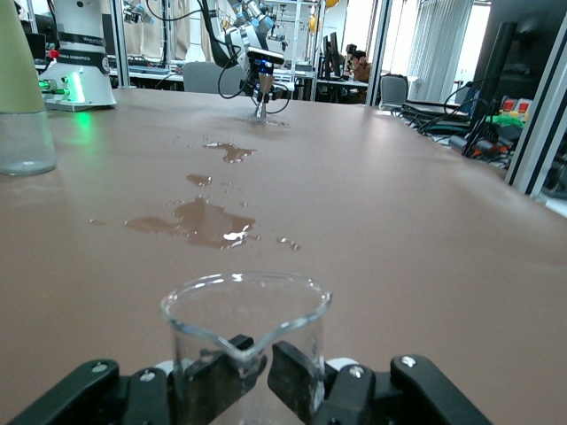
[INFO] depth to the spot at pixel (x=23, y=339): 22 cm
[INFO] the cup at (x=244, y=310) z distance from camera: 15 cm
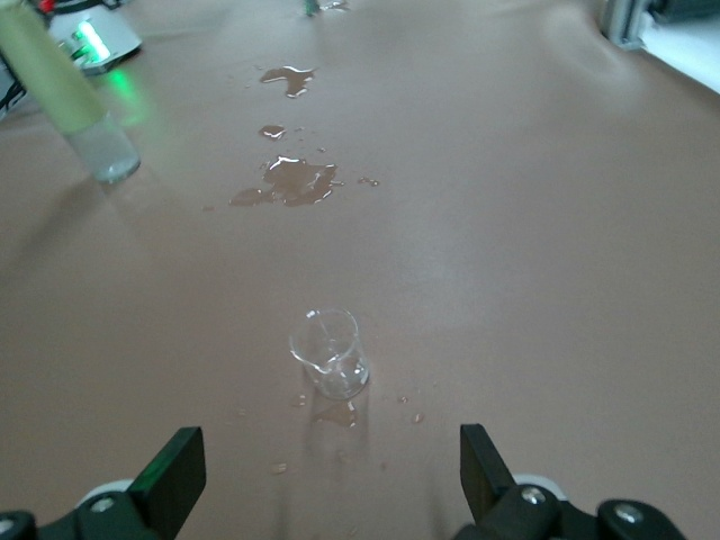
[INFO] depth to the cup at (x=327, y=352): 38 cm
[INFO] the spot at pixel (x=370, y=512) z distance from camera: 29 cm
